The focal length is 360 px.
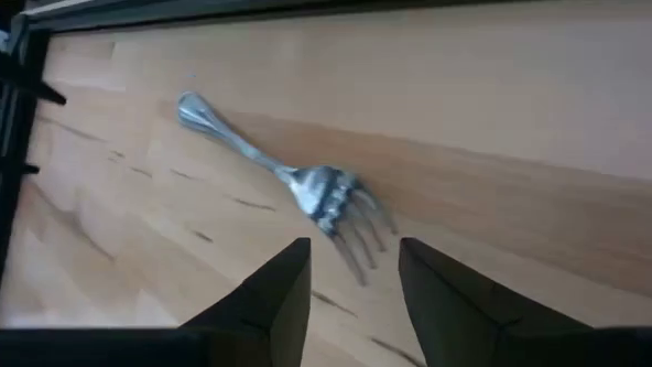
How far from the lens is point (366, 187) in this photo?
0.147m

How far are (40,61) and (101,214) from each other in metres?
0.286

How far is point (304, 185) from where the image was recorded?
159 millimetres

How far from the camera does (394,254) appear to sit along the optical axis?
136 mm

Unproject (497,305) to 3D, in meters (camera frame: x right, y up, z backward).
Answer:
(0.031, -0.022, -0.064)

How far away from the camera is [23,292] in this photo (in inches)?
15.76

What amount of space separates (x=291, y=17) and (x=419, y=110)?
9.1cm

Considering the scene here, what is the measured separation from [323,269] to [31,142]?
1.588ft

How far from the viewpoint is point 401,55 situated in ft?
0.473

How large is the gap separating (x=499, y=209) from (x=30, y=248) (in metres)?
0.497

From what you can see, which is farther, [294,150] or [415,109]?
[294,150]

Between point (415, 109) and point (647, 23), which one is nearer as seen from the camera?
point (647, 23)

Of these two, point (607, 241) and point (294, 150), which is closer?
point (607, 241)

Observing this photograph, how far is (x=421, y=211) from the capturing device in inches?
5.18

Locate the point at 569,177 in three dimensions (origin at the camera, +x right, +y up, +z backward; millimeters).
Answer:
(72, 2, -106)

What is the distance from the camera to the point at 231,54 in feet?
0.695

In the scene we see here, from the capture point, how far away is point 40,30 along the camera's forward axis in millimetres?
430

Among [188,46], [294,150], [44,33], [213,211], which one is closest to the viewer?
[294,150]

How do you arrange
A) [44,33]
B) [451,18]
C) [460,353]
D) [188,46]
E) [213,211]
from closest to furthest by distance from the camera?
1. [460,353]
2. [451,18]
3. [213,211]
4. [188,46]
5. [44,33]

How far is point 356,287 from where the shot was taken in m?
0.144

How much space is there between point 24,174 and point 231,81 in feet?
1.348

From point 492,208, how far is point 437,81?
0.051 metres

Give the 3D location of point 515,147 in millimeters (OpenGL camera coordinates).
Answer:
(61, 12, -115)
